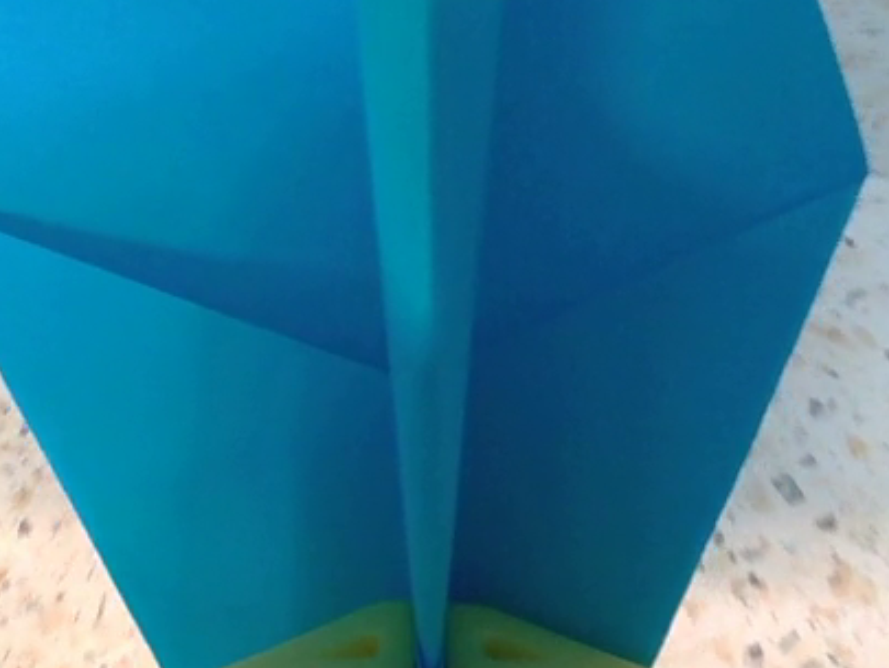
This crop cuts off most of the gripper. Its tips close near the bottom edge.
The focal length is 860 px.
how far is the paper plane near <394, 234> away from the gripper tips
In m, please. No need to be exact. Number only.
0.05
